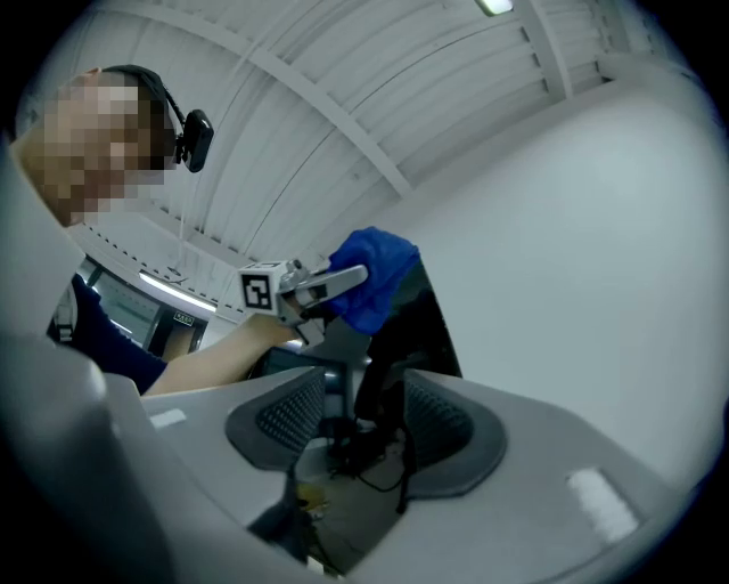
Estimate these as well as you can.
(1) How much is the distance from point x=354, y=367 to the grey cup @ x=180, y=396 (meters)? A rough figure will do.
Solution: I can't tell, because I don't see any grey cup.
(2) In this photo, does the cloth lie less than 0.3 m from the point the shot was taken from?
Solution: yes
